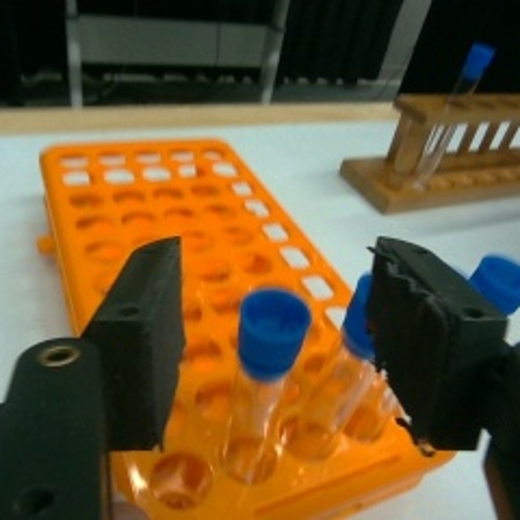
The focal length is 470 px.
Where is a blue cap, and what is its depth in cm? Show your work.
Location: (274, 308)
Endpoints: (274, 289), (274, 378)
Span in the image = 378 - 289 = 89 px
Actual span ≈ 2.2 cm
Depth = focal length * actual span / span in the image = 470 * 2.2 / 89 = 11.6 cm
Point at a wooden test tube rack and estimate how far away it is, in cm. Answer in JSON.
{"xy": [488, 170], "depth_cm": 44.9}
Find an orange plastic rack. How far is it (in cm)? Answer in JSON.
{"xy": [133, 191], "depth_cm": 26.4}
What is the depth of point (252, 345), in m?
0.11
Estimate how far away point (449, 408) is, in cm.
7.5
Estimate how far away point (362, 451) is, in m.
0.16
